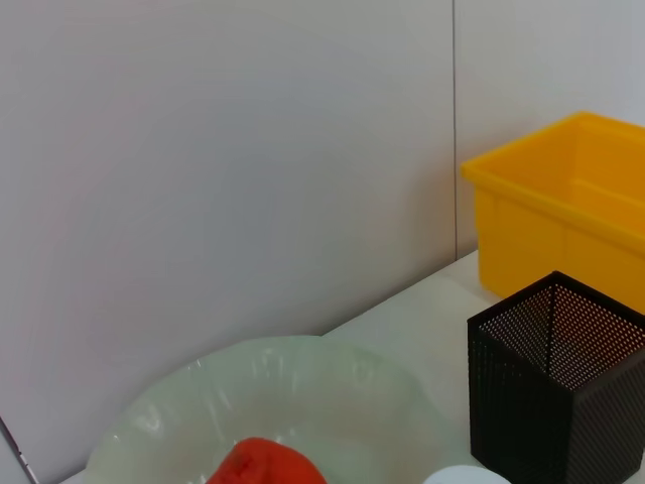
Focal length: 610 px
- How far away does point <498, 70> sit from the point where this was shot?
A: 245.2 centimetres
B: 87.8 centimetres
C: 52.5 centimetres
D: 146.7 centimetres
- C: 52.5 centimetres
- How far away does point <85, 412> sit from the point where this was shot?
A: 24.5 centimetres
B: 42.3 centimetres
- B: 42.3 centimetres
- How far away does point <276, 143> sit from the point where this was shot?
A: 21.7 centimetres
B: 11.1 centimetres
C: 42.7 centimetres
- C: 42.7 centimetres
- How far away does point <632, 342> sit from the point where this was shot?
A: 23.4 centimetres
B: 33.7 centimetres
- B: 33.7 centimetres
